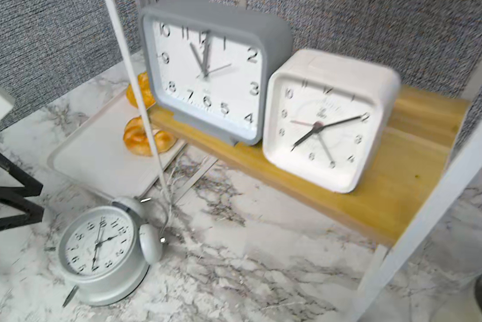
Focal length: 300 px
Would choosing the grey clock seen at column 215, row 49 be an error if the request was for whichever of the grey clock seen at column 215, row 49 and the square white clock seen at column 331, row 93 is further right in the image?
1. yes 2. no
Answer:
1.
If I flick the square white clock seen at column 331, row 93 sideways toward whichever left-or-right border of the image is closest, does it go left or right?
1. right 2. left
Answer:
1.
